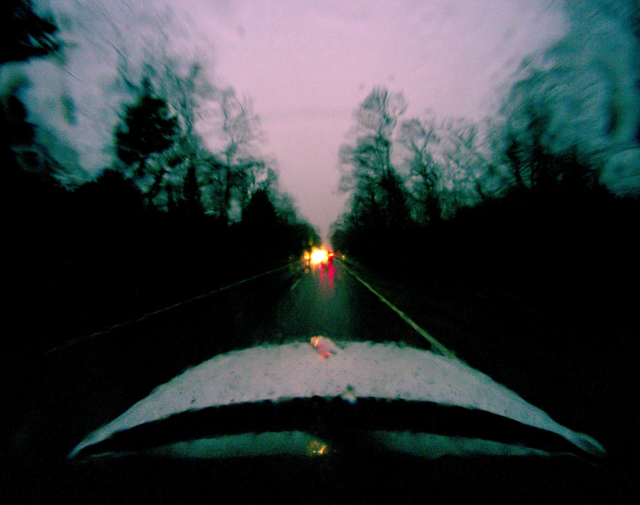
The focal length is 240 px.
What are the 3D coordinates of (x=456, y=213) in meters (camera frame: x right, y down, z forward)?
(9.01, -2.50, 16.29)

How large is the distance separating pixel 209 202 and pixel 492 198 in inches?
1078

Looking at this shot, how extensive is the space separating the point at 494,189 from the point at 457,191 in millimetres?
2428

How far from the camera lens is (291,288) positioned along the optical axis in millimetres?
10266

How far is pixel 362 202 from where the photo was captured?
1751 inches

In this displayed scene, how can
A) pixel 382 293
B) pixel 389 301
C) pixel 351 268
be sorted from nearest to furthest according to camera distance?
pixel 389 301, pixel 382 293, pixel 351 268

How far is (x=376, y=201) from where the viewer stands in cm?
4293

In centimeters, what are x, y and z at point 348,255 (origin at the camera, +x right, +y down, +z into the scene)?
(377, 64, 3755)

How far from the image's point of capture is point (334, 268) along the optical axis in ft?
98.3

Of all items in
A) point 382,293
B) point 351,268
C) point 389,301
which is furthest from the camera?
point 351,268

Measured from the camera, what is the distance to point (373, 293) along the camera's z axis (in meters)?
8.85

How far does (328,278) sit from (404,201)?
12663 mm

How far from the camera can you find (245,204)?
29482mm

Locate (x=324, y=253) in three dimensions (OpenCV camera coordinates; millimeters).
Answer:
(-21, 342, 30104)

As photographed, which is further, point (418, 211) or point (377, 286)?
point (418, 211)

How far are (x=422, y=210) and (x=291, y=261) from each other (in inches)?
822

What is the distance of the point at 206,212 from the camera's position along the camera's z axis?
22.7 m

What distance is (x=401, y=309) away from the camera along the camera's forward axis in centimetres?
650

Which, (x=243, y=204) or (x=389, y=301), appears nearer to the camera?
(x=389, y=301)

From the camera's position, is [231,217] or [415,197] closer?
[415,197]

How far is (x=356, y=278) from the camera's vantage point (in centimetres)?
1444

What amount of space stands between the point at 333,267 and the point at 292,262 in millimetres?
10047

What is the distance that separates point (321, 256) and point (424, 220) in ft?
41.5
